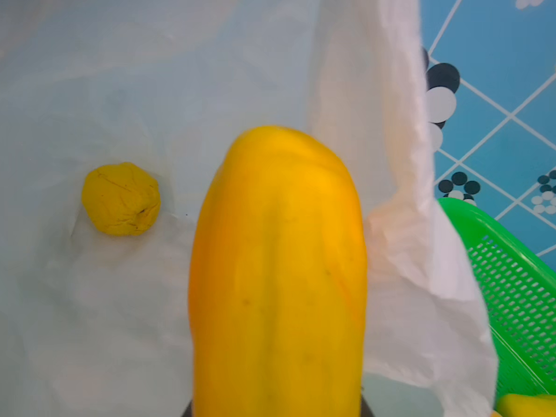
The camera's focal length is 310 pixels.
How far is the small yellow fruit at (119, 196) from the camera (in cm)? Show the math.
Actual span ≈ 7.0 cm
Edges: (115, 164), (126, 236)
Apparent span = sqrt((126 - 115)^2 + (236 - 164)^2) = 73 px
Distance from the camera = focal length * actual span / apparent span = 310 * 7.0 / 73 = 29.7 cm
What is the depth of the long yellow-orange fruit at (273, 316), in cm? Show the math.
Actual span ≈ 4.0 cm
Edges: (189, 316), (365, 316)
Apparent span = 365 - 189 = 176 px
Distance from the camera = focal length * actual span / apparent span = 310 * 4.0 / 176 = 7.0 cm
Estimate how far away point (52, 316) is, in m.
0.27
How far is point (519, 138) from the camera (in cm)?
48.5
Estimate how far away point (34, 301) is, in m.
0.28
